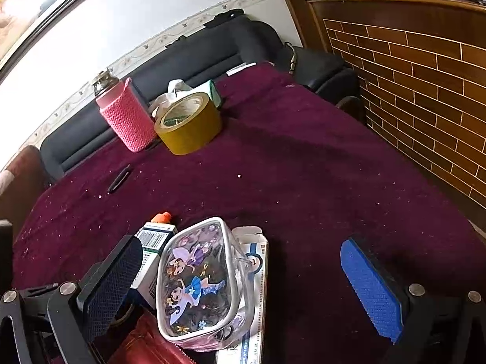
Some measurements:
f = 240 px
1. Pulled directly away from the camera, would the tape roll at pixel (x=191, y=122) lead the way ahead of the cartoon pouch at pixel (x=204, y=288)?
yes
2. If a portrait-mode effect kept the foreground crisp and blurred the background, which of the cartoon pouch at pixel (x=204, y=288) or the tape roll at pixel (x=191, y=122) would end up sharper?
the cartoon pouch
